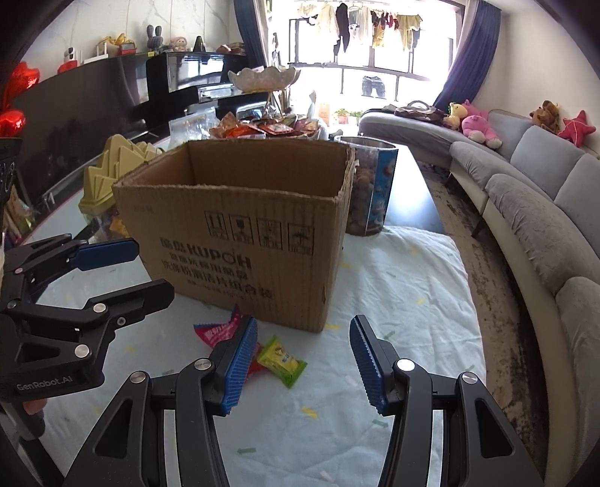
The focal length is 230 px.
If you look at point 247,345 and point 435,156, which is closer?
point 247,345

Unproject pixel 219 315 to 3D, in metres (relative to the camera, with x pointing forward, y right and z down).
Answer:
(0.239, -0.092, 0.065)

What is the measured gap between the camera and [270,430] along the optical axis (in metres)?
0.15

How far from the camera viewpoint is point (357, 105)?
3.21 metres

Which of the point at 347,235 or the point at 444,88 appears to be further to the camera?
the point at 444,88

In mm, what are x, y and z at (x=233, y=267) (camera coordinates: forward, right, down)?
(186, -58, 8)

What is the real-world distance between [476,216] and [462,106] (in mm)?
1347

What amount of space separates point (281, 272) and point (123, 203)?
0.18m

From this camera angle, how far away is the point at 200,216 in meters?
0.16

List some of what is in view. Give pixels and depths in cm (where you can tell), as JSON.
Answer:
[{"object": "sofa", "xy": [533, 195]}, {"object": "white cloth", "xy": [405, 292], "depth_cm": 26.6}, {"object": "cardboard box", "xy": [240, 240], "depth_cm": 16.2}]

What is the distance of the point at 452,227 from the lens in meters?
1.09

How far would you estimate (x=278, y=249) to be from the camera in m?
0.16

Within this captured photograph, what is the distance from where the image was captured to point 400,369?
0.234 feet

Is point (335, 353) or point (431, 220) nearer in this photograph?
point (335, 353)

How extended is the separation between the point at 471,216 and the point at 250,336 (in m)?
1.60

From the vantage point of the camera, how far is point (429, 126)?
53.89 inches

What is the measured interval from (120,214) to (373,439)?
12.82 inches

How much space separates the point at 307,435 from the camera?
0.15 m
